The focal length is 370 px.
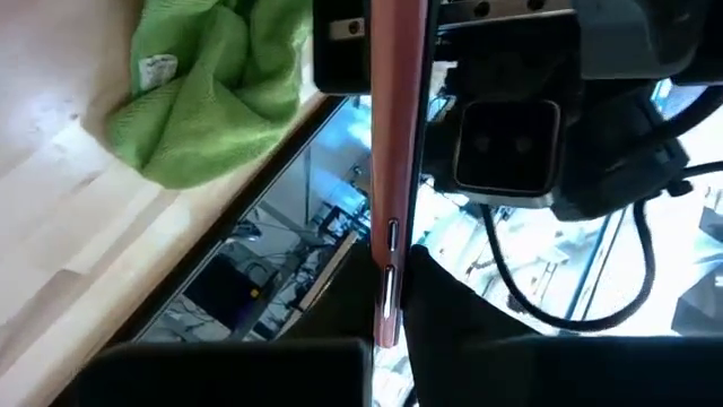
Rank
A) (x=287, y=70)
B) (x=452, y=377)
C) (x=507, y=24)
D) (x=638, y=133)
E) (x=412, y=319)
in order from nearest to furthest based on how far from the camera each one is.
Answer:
(x=452, y=377) → (x=412, y=319) → (x=507, y=24) → (x=638, y=133) → (x=287, y=70)

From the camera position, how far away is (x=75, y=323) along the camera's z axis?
301 mm

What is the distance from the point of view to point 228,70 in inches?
8.54

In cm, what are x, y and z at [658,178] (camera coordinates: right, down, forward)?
(15.9, -1.3, 19.3)

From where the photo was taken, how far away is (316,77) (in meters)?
0.186

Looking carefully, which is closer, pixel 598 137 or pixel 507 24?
pixel 507 24

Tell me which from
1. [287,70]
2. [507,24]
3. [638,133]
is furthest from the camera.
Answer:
[287,70]

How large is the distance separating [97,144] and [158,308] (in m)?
0.236

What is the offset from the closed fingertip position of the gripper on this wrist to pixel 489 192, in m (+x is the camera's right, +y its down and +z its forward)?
(0.051, -0.023, 0.063)

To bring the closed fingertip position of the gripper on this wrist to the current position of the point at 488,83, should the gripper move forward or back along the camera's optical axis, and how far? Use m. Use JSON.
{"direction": "forward", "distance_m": 0.057}

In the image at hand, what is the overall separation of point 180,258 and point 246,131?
0.226 meters

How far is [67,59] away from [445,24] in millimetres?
173

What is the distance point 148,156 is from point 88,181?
0.121 feet

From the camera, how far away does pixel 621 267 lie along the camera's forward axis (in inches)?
64.69

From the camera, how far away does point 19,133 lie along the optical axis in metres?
0.171

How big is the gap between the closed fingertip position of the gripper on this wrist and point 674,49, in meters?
0.107

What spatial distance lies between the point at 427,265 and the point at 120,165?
233 mm

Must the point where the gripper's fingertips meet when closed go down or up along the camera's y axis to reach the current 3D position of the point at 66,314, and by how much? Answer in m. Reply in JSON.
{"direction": "down", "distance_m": 0.069}

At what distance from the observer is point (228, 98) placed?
0.729ft

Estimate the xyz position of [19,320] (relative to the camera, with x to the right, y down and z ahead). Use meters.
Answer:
(-0.229, 0.079, 0.245)

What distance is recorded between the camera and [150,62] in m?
0.198

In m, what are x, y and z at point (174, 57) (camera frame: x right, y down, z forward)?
(-0.104, -0.082, 0.206)

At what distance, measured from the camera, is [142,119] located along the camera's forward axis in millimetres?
218

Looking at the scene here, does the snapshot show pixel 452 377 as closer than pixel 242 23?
Yes

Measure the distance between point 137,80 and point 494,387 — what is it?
23.2cm

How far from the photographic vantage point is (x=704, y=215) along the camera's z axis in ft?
5.284

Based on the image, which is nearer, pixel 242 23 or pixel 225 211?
pixel 242 23
